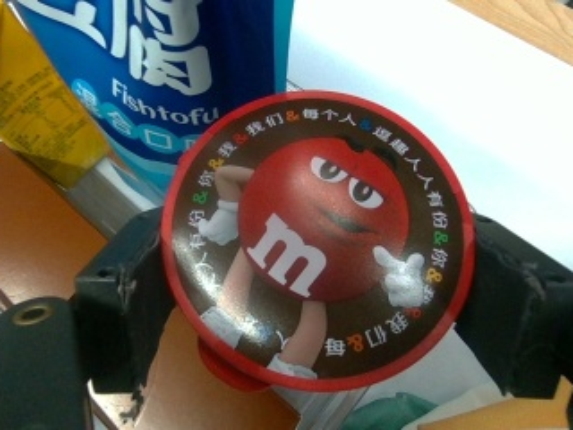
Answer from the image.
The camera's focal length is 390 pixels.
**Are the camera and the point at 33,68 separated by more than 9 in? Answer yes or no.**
no

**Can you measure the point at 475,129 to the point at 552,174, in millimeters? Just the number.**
52

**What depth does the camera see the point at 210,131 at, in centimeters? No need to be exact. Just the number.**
9

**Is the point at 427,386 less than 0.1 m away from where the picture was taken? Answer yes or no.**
no

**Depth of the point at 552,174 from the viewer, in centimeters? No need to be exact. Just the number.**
24

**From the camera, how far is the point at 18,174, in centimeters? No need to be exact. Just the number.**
17

